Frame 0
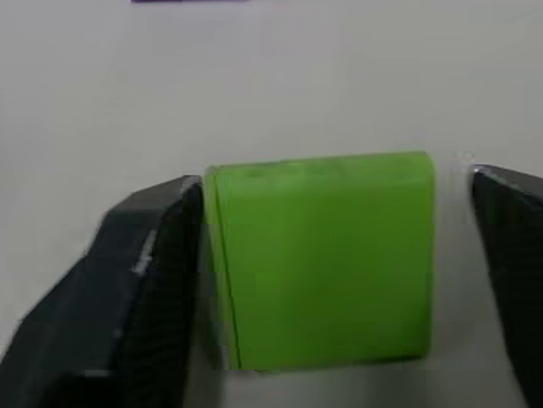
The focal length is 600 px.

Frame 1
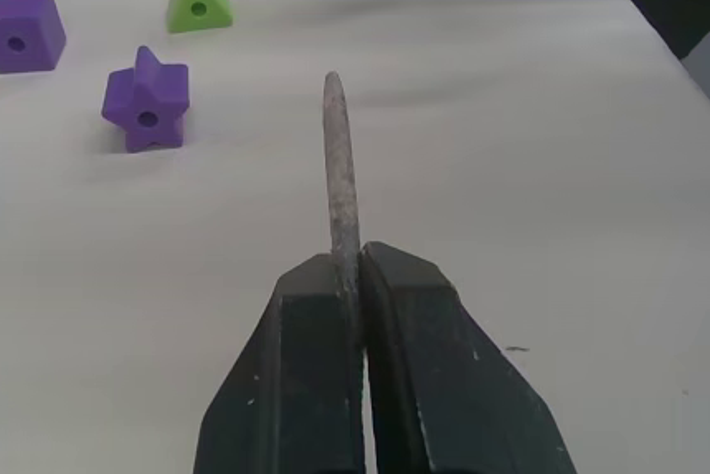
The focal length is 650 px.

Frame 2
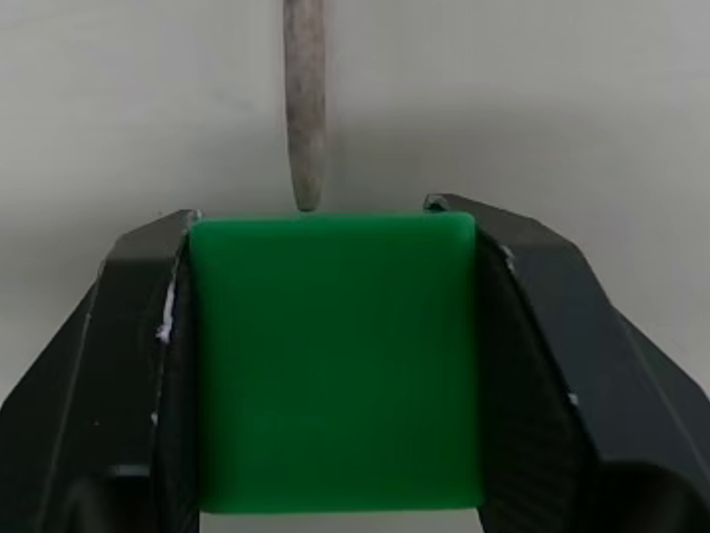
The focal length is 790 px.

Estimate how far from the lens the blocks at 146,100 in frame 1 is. roughly 24.5 cm
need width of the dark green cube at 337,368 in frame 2 roughly 2.7 cm
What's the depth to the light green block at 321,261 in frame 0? roughly 8.5 cm
